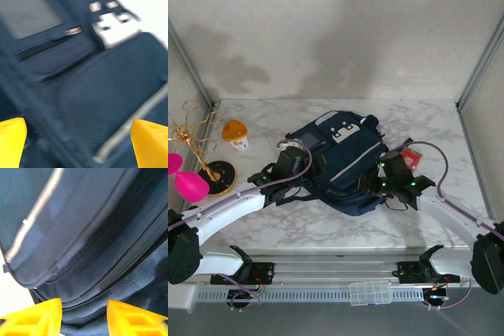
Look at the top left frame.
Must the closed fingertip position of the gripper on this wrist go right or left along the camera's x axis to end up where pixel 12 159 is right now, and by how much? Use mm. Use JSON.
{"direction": "left", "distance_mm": 37}

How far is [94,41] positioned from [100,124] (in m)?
0.136

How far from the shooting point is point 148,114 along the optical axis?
21.5 centimetres

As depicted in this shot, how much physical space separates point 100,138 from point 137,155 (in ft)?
0.297

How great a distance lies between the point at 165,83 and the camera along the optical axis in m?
0.257

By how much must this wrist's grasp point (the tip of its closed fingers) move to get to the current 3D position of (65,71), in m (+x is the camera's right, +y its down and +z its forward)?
(-0.021, -0.046, 0.092)

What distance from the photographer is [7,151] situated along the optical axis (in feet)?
0.233

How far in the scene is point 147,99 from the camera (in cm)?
22.7

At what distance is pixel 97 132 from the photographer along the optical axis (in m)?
0.174

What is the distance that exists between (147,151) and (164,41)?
2.021 ft

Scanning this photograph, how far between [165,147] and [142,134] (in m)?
0.020

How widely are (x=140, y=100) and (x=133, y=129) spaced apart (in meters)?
0.140

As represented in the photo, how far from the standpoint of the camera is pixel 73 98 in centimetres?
16.9

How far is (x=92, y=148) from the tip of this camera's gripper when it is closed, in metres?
0.088

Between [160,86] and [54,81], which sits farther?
[160,86]

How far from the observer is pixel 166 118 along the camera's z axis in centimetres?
23.1

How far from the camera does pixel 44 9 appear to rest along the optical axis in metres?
0.208

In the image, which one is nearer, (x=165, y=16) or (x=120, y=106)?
(x=120, y=106)

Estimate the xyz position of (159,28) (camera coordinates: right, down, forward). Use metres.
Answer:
(0.308, -0.228, 0.573)

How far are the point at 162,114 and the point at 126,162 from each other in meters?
0.102

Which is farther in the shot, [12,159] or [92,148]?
[92,148]

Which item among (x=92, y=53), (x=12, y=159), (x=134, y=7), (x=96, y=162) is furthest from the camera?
(x=134, y=7)

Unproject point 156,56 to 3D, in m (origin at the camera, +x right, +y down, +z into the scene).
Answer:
(0.138, -0.052, 0.265)

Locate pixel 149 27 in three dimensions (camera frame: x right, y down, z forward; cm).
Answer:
(25.1, -21.8, 53.3)

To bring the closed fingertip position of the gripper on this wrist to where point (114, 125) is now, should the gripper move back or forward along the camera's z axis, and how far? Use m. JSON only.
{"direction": "forward", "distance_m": 0.093}

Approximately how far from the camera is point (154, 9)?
1.853 feet

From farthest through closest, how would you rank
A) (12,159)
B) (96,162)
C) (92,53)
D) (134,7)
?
1. (134,7)
2. (92,53)
3. (96,162)
4. (12,159)
